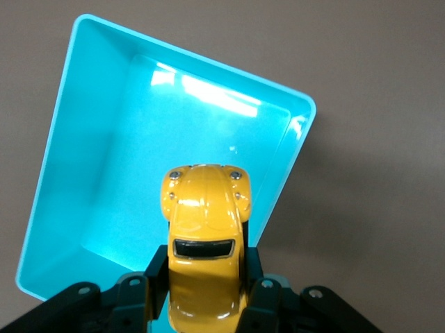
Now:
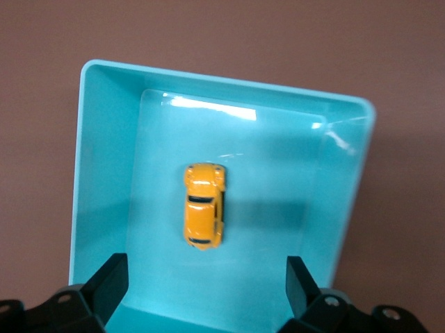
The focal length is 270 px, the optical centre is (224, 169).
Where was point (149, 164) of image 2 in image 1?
[129, 126]
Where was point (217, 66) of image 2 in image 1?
[209, 47]
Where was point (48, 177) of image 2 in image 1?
[33, 119]
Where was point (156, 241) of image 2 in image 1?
[122, 199]
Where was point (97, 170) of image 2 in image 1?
[76, 119]
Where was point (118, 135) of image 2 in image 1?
[103, 92]
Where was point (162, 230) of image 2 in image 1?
[129, 190]
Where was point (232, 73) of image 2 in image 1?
[221, 57]
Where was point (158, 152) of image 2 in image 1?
[139, 116]
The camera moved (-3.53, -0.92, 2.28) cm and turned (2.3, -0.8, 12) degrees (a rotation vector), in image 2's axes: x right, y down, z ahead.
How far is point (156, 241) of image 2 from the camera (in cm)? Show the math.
Same point in image 1: (122, 199)
Lens distortion: small
Corrected for the turn = (122, 199) rotated by (-2.3, 0.8, -12) degrees = (135, 230)
Parallax in x = 135 − 156 = -21 px
Pixels from centre = 135 − 224 = -89 px
Depth = (focal length × move right − pixels from centre × move ahead) ÷ parallax = (270 × (-3.53) − (-89) × 2.28) ÷ (-21) = (-953.1 − (-202.92)) ÷ (-21) = -750.18 ÷ (-21) = 35.7 cm
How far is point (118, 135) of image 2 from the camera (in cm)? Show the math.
Same point in image 1: (103, 92)
Lens distortion: small
Corrected for the turn = (103, 92) rotated by (-2.3, 0.8, -12) degrees = (96, 130)
Parallax in x = 96 − 118 = -22 px
Pixels from centre = 96 − 224 = -128 px
Depth = (focal length × move right − pixels from centre × move ahead) ÷ parallax = (270 × (-3.53) − (-128) × 2.28) ÷ (-22) = (-953.1 − (-291.84)) ÷ (-22) = -661.26 ÷ (-22) = 30.1 cm
